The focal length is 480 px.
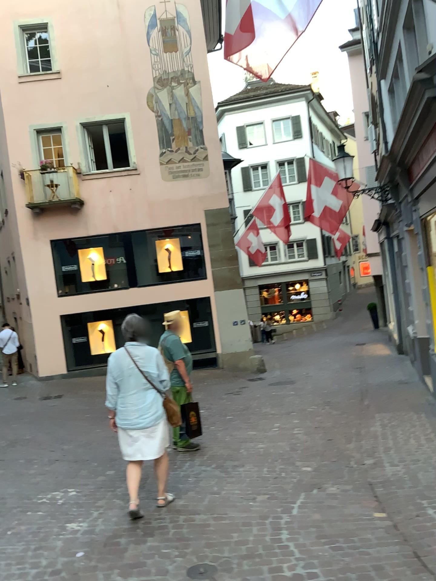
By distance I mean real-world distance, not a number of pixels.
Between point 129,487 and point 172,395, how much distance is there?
809mm

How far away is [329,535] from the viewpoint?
3271 millimetres

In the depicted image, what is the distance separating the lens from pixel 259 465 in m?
4.84

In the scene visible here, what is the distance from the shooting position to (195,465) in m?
4.88

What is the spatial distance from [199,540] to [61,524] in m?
1.20

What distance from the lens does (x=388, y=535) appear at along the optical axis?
320 cm

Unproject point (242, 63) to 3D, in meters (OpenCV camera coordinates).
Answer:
(0.24, -2.03, 4.45)

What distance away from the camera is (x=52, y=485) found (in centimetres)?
471

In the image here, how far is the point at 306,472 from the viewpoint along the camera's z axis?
181 inches

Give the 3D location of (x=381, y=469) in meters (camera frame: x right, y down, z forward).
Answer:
(1.52, 1.72, 4.49)

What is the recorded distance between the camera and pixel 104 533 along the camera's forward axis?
3580 mm

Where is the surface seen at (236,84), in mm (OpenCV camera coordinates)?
(188, -1962, 4746)

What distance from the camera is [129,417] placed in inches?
155

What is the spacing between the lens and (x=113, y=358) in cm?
397
